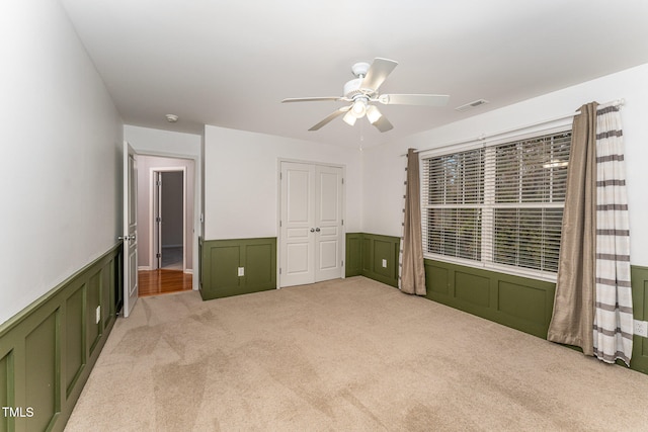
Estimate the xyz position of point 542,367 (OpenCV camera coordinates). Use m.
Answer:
(1.80, 1.25, 2.38)

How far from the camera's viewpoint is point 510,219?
325 centimetres

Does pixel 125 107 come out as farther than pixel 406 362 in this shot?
Yes

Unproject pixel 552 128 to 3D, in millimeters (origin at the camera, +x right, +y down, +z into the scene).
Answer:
(2259, -862, 2855)

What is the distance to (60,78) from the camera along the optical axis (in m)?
1.69

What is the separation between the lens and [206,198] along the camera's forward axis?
4113mm

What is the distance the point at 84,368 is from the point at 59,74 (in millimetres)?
1975

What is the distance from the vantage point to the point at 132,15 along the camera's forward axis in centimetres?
177

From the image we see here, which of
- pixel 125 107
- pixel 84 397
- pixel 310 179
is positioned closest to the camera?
pixel 84 397

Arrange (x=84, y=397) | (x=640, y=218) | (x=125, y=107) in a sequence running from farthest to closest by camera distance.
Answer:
(x=125, y=107)
(x=640, y=218)
(x=84, y=397)

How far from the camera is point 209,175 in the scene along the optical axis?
410cm

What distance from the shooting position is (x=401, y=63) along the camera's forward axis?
7.48ft

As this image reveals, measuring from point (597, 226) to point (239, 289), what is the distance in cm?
422

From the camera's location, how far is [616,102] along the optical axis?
7.93 ft

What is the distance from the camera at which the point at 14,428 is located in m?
1.17

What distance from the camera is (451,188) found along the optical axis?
3.93 m

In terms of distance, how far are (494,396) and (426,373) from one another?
462mm

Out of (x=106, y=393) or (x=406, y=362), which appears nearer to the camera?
(x=106, y=393)

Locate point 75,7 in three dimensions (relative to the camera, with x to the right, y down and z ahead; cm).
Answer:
(-147, -123, 171)

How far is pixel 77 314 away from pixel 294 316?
2082mm

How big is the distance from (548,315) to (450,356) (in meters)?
1.21

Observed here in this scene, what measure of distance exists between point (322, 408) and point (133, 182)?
350 cm

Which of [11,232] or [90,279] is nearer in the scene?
[11,232]
